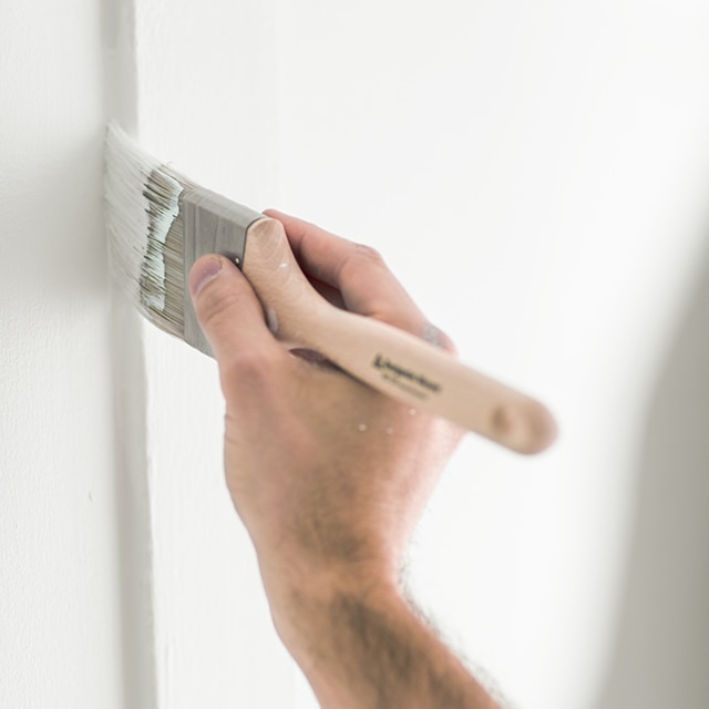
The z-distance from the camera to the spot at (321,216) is 827 mm.
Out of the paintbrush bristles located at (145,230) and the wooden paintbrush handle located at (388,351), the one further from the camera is the paintbrush bristles.
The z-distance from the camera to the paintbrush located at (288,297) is 612 mm.
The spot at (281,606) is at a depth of 600 mm.
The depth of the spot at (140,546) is 729 mm.
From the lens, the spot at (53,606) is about 709 mm away.
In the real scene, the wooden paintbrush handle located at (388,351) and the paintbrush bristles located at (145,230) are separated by 167 mm, point to point.
